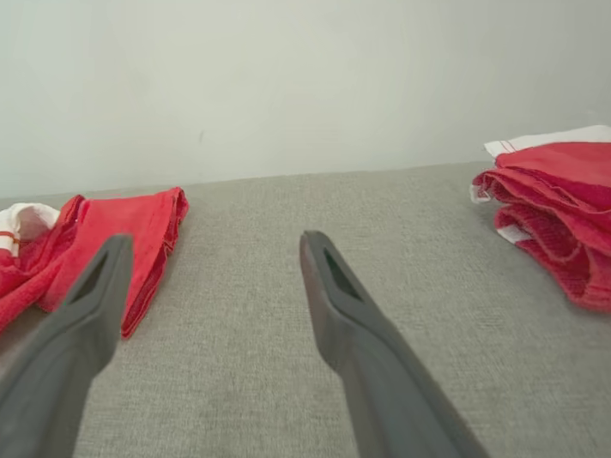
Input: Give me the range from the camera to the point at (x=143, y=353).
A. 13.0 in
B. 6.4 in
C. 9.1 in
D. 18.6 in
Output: C.
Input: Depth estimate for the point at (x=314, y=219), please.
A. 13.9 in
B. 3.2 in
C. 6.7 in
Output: A.
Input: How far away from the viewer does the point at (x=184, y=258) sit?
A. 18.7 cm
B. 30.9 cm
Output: B.
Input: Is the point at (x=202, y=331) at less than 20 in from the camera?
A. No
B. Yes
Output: B.
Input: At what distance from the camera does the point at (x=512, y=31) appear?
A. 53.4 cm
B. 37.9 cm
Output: A.
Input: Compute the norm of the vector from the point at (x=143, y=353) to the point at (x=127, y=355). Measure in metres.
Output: 0.010 m
